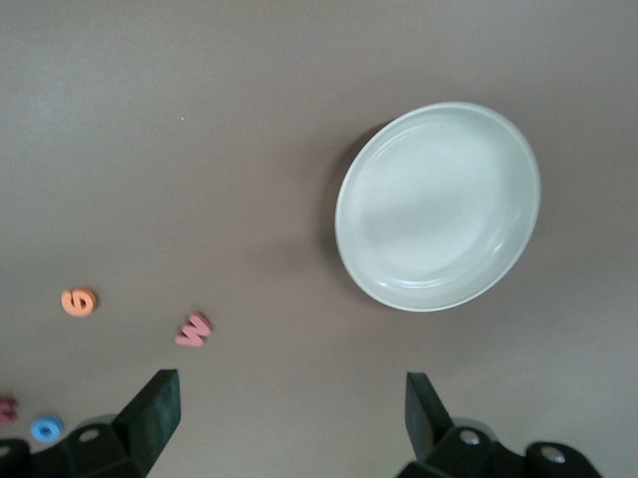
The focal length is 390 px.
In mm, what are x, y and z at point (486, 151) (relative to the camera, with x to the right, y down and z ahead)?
(154, -83, 358)

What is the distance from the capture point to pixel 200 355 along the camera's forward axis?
0.390m

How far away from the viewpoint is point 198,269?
1.180ft

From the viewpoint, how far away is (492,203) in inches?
14.93

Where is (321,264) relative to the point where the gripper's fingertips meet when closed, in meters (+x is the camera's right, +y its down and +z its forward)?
(0.011, -0.036, 0.214)

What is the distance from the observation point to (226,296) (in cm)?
37.3

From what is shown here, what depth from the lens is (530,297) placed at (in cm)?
43.1

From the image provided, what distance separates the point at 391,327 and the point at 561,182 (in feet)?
0.753

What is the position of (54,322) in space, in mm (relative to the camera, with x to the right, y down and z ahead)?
(-248, 76, 354)

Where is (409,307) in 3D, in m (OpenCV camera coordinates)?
(0.087, 0.066, 0.383)

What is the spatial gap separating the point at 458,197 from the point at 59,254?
368 mm

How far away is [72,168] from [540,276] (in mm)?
471

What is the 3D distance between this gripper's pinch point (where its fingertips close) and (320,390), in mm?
285

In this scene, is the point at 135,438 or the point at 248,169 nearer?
the point at 135,438

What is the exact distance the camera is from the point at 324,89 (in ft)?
1.067

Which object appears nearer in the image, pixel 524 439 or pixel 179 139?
pixel 179 139

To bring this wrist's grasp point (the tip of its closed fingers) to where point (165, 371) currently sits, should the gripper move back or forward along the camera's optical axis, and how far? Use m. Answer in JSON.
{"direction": "back", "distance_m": 0.018}

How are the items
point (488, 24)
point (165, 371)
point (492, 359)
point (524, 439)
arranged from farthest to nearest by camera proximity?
1. point (524, 439)
2. point (492, 359)
3. point (488, 24)
4. point (165, 371)

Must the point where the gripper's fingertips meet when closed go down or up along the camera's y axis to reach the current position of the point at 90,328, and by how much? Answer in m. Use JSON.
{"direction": "down", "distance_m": 0.023}

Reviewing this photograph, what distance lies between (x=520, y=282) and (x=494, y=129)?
17.8 centimetres

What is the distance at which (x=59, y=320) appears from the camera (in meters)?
0.354

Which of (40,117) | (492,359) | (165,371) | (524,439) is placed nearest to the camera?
(165,371)

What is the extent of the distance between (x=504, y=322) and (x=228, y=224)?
0.323 m

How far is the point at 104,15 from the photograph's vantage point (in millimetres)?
285

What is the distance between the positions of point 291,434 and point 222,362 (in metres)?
0.127

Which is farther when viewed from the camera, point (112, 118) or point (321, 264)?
point (321, 264)

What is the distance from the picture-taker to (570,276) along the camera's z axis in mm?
430
